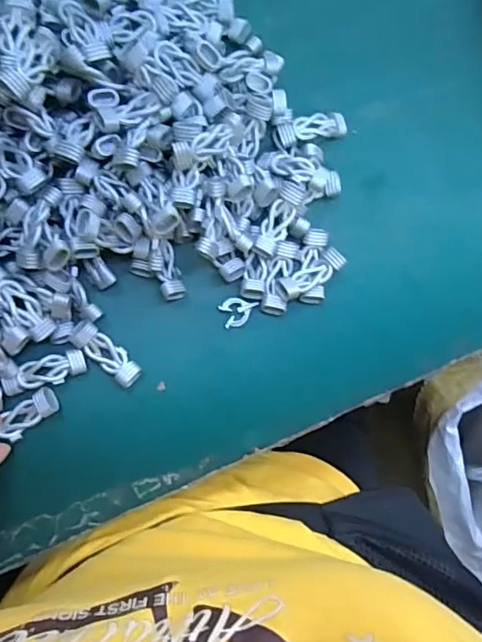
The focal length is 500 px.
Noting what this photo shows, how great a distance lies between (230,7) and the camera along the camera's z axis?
308 mm

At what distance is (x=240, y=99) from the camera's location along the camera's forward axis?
300 millimetres

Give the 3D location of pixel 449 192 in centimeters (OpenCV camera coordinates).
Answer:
(13.9, -8.6, 33.1)

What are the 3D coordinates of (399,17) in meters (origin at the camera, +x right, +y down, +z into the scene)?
(0.108, -0.206, 0.335)

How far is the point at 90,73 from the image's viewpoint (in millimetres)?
256

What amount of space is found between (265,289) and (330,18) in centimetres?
19.1

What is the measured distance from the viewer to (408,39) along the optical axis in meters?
0.337

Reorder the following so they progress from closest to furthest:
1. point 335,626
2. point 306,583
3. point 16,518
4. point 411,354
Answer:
1. point 335,626
2. point 306,583
3. point 16,518
4. point 411,354

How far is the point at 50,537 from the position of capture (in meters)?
0.286

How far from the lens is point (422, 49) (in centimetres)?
33.6

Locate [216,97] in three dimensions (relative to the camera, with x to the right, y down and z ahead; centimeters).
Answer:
(-1.4, -12.9, 28.5)

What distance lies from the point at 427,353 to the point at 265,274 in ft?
0.384

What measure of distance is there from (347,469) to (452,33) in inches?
13.17

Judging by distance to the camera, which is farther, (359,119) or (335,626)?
(359,119)

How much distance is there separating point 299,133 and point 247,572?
24.5 cm

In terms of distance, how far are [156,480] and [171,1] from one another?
28.4 centimetres

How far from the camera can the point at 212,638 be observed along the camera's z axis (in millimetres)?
177

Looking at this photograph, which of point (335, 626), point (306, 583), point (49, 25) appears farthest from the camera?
point (49, 25)

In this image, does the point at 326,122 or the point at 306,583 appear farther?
the point at 326,122

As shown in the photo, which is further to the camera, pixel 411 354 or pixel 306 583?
pixel 411 354

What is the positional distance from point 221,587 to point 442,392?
35.7cm

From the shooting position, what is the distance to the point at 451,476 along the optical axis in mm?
497

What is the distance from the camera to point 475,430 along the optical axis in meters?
0.761
